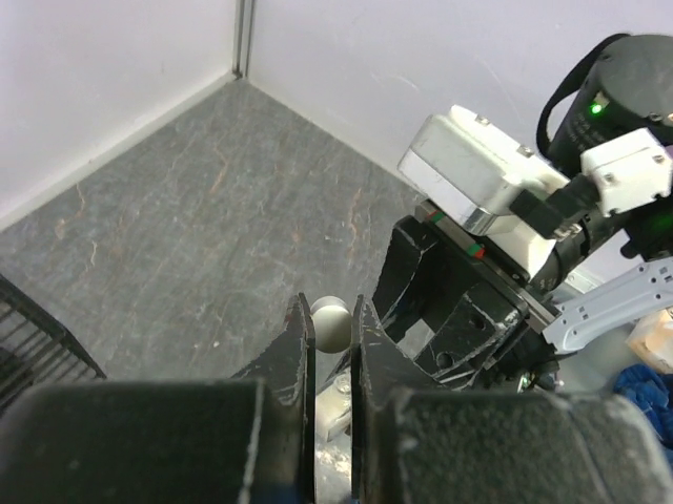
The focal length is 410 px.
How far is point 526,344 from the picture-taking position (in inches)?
23.55

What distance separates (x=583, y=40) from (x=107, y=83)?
73.0cm

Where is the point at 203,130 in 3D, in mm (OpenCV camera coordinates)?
(-270, -238, 796)

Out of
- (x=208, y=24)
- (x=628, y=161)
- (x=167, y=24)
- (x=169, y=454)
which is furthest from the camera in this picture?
(x=208, y=24)

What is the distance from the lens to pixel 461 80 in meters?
0.723

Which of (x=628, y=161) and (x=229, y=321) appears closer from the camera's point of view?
(x=628, y=161)

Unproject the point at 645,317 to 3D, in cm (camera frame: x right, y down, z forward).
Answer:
(59.1, 12.6, 79.7)

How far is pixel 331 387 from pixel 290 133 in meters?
0.723

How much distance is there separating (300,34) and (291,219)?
0.383 metres

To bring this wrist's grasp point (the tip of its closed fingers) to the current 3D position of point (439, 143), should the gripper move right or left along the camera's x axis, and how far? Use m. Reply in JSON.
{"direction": "right", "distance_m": 0.035}

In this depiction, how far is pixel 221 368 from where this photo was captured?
1.897 ft

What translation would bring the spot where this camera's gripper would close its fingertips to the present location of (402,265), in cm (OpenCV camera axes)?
(3.1, -1.3, 5.5)

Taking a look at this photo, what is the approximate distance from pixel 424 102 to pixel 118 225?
0.583 metres

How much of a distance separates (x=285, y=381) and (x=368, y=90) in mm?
828

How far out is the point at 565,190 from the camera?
128 mm

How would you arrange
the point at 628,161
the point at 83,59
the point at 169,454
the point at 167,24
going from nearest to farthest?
1. the point at 169,454
2. the point at 628,161
3. the point at 83,59
4. the point at 167,24

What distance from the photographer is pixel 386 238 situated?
781 mm

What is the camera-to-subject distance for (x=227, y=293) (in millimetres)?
638

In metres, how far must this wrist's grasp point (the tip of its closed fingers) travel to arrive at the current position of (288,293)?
0.526

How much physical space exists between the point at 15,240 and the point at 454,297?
655 millimetres

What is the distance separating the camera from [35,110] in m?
0.567

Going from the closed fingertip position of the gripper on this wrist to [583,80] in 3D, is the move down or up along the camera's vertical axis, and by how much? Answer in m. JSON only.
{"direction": "up", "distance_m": 0.105}

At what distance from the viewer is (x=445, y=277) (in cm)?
20.6

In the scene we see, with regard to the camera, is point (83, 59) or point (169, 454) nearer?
point (169, 454)

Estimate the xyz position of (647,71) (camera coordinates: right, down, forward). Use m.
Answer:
(0.124, -0.074, 0.166)

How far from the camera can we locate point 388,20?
716 mm

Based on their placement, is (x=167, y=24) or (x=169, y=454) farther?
(x=167, y=24)
